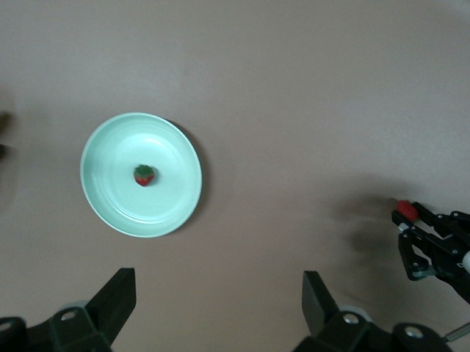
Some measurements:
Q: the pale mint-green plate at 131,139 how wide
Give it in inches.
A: approximately 7.8 inches
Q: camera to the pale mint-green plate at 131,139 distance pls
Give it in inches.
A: approximately 18.1 inches
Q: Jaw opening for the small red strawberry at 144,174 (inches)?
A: approximately 1.2 inches
